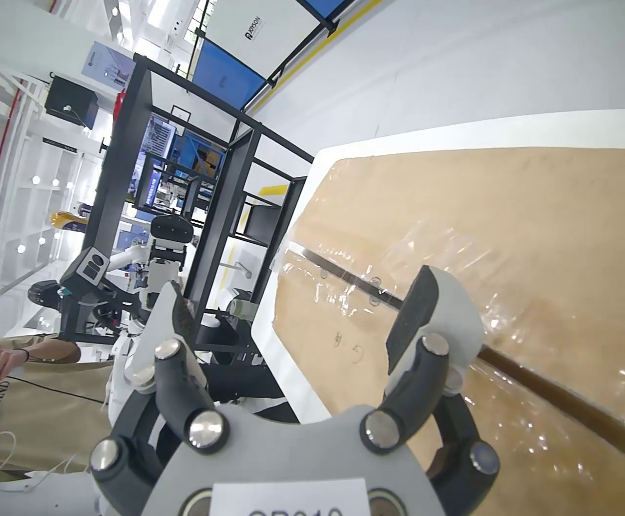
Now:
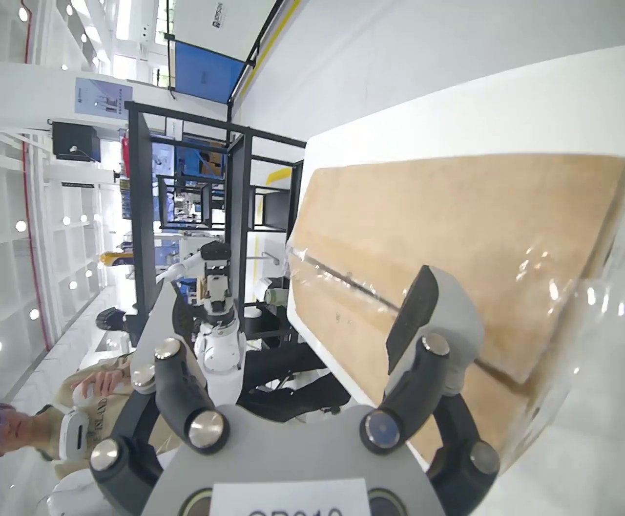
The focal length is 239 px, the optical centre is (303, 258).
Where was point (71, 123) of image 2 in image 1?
[73, 83]
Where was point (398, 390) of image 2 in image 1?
on the gripper
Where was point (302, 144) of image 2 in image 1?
[310, 158]
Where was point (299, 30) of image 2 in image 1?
[325, 63]
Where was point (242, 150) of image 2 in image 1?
[246, 147]
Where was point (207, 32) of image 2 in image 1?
[238, 40]
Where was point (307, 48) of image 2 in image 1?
[329, 80]
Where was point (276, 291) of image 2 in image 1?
[242, 303]
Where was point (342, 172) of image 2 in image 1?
[376, 162]
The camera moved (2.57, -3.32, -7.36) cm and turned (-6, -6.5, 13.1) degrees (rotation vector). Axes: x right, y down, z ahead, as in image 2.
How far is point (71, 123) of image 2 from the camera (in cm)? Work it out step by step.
In image 1: (73, 83)
Lens distortion: too large to triangulate
Depth by eye ~ 308.6 cm
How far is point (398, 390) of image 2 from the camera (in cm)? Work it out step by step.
In image 1: it moves with the camera, so can't triangulate
Depth by eye ~ 6.6 cm
